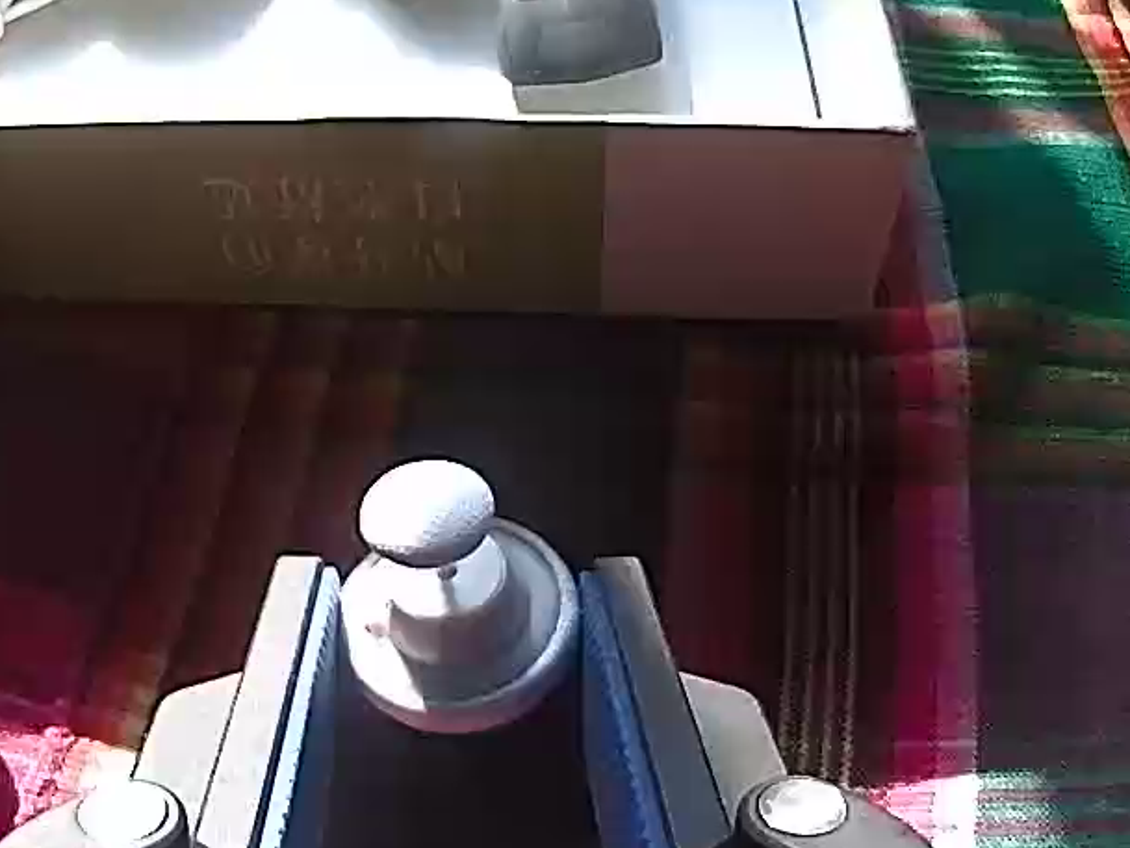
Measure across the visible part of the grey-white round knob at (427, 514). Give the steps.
Actual size ≈ 1.3 cm
Edges: (359, 514), (494, 514)
Size in the image = 494 - 359 = 135 px
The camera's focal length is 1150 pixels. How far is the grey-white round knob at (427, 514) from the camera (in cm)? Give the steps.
Distance = focal length · actual size / size in the image = 1150 · 1.3 / 135 = 11.1 cm
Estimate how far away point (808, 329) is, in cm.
15.4
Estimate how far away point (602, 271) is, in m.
0.15
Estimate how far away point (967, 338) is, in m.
0.15
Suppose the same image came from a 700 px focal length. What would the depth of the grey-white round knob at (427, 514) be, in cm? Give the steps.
Distance = focal length · actual size / size in the image = 700 · 1.3 / 135 = 6.7 cm
